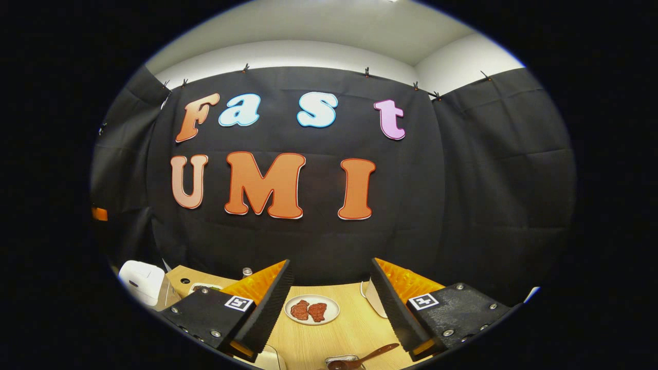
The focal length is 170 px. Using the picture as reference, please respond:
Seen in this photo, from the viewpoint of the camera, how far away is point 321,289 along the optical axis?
618mm

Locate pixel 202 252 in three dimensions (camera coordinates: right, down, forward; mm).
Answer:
(-695, 393, 635)

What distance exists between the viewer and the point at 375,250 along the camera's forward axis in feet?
2.485

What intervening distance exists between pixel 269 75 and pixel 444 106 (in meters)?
1.180

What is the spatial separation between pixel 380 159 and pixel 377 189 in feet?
0.553

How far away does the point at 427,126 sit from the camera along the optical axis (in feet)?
2.769

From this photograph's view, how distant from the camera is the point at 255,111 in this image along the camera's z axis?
0.668m

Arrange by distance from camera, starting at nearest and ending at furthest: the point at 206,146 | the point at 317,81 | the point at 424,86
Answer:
the point at 206,146
the point at 317,81
the point at 424,86

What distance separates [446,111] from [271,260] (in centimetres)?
150.0

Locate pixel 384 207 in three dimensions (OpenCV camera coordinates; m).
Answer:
(0.263, 0.106, 0.764)

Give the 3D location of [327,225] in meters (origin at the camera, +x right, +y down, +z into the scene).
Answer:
(-0.012, 0.186, 0.721)

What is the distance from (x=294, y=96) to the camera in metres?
0.698

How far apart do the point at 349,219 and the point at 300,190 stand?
0.264 metres

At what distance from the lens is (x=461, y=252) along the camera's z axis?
64.6 cm

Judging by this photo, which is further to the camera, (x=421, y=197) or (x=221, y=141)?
(x=421, y=197)

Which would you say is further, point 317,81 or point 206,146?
point 317,81

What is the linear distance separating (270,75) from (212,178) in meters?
0.708

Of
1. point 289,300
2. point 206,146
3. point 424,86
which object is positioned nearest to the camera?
point 289,300

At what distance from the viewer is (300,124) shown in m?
0.704

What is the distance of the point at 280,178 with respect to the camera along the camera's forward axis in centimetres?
68.7

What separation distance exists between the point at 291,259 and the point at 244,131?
2.364 ft

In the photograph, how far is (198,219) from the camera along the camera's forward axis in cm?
63.4

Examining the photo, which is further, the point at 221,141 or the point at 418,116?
the point at 418,116
